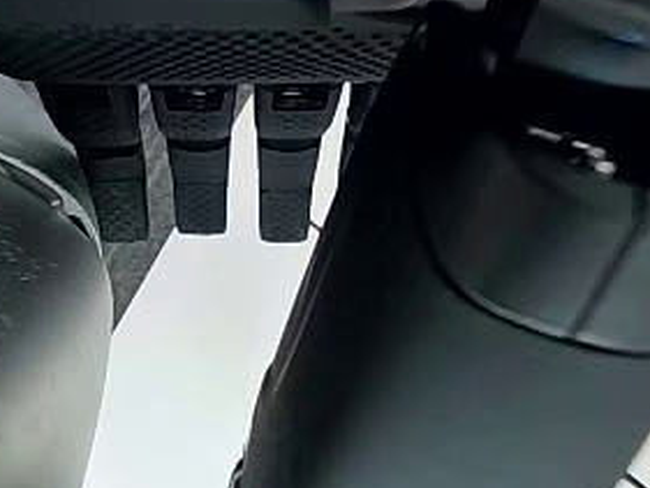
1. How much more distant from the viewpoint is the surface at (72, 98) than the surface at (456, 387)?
5.1 cm, approximately.
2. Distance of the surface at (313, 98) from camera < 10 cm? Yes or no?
No
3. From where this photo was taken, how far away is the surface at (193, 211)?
It's 18.5 cm away.
